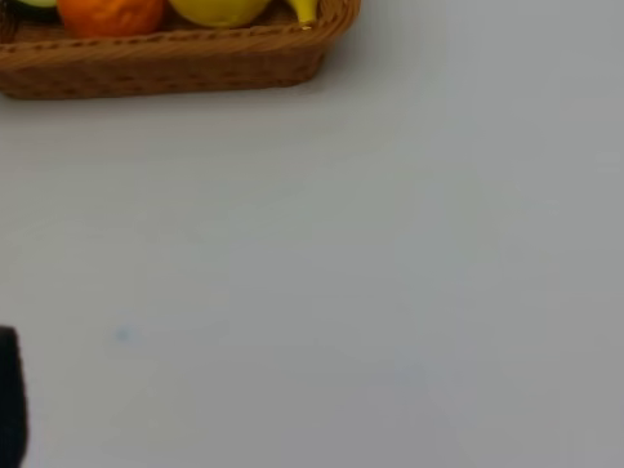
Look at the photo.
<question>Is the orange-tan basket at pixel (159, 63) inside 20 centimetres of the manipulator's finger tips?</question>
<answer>No</answer>
